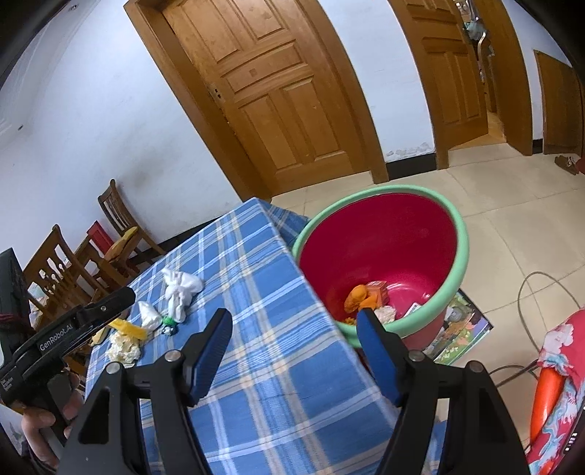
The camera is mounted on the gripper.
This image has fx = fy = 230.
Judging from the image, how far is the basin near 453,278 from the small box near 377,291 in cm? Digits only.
25.7
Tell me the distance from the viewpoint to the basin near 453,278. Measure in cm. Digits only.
18.4
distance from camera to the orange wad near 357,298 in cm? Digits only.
42.8
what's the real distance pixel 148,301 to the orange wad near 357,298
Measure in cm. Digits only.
42.8
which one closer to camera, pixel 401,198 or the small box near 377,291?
pixel 401,198
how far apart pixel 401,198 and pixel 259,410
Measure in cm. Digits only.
34.6
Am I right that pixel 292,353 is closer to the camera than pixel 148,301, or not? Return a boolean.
true
